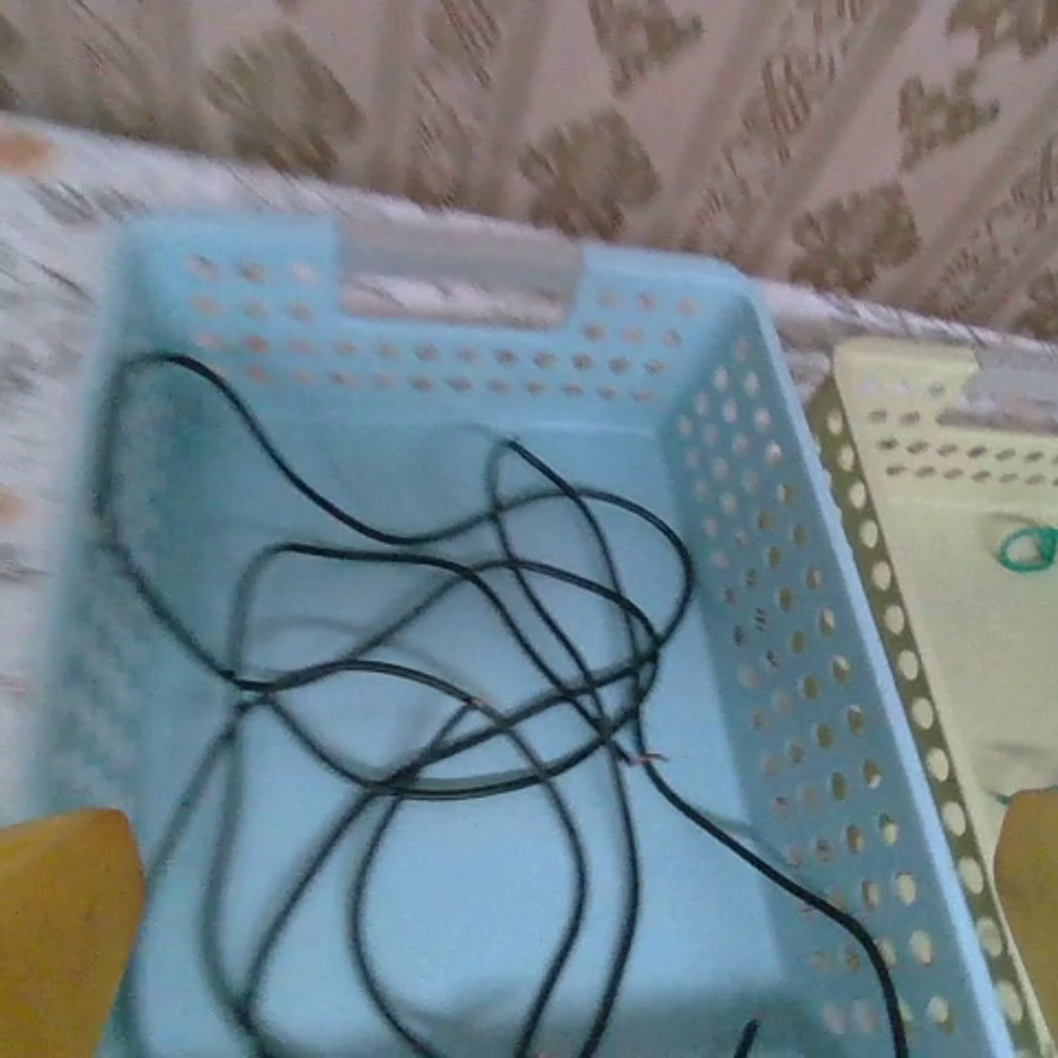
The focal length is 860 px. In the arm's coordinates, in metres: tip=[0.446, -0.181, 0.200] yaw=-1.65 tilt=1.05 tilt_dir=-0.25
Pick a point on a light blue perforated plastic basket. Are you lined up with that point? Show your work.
Light blue perforated plastic basket: pixel (433, 265)
Going straight down, the gripper lands at: (382, 984)
Gap right in the image: about -0.013 m, after correcting for the viewing angle (in raw pixels, the point is right of the landing spot)
Gap up in the image: about 0.199 m
Image right, in the arm's axes = (cos(yaw), sin(yaw)) = (cos(-1.65), sin(-1.65)) = (-0.079, -0.997)
Image up, in the arm's axes = (-sin(yaw), cos(yaw)) = (0.997, -0.079)
Move = gap right * image right + gap up * image up = -0.013 * (-0.079, -0.997) + 0.199 * (0.997, -0.079) = (0.199, -0.003) m
Goal = tip + move = (0.446, -0.181) + (0.199, -0.003) = (0.645, -0.184) m
Distance to move = sqrt(0.199^2 + (-0.003)^2) = 0.199 m
Lined up (within 0.02 m)? 0.199 >= 0.02, so no
